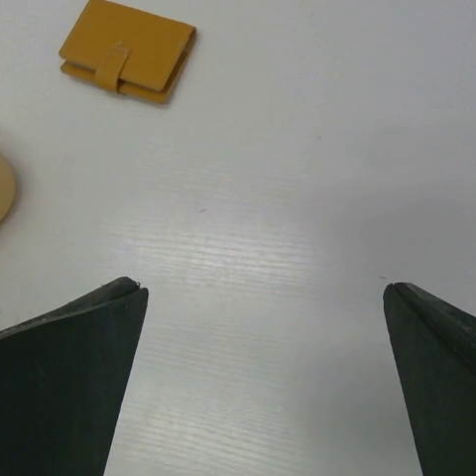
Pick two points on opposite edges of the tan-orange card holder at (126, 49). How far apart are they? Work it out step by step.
Physical span ≈ 10.5 cm
Opposite edges: (70, 34), (184, 68)
Span in the image = √((184 − 70)² + (68 − 34)²) = 119 px
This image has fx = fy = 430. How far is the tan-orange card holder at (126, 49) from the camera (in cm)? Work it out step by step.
Depth = focal length × physical span ÷ span in the image = 430 × 10.5 ÷ 119 = 37.9 cm
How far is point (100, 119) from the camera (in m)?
0.383
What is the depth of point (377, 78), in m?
0.368
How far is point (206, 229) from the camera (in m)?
0.356
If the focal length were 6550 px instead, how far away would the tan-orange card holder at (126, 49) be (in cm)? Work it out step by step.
Depth = focal length × physical span ÷ span in the image = 6550 × 10.5 ÷ 119 = 577.9 cm
